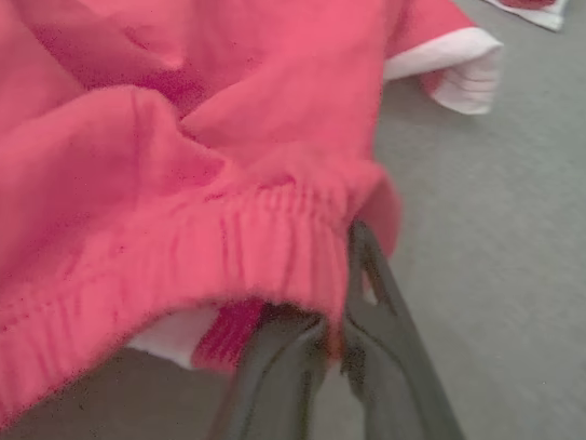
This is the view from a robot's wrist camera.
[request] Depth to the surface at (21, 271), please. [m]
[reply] 0.099 meters.
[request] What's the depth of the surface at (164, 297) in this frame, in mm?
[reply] 84 millimeters.
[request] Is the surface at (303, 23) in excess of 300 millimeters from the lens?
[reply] No.
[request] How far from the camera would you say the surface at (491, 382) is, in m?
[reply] 0.178 meters.
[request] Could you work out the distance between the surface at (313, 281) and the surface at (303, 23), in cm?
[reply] 15.0 centimeters.
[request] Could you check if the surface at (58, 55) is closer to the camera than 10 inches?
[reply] Yes.
